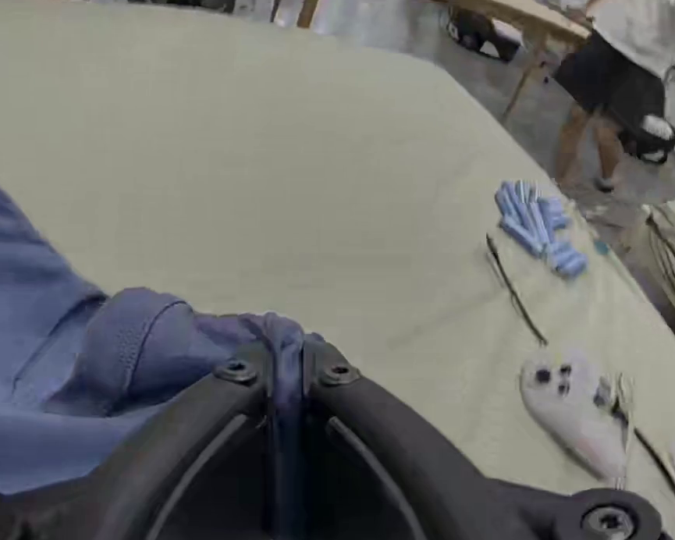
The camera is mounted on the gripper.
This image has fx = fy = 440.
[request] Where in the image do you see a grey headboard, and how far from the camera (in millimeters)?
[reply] No grey headboard in view, so I can't say.
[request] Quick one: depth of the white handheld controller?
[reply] Looks like 326 millimetres.
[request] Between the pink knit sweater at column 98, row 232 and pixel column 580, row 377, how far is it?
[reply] No pink knit sweater in view, so I can't say.
